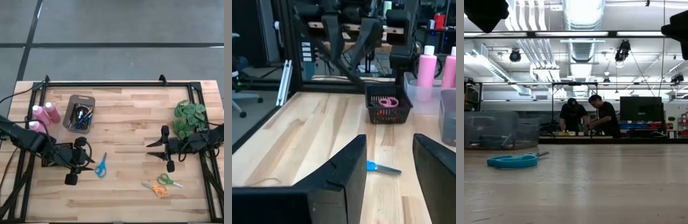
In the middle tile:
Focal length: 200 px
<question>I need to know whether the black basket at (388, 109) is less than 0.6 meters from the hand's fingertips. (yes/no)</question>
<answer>yes</answer>
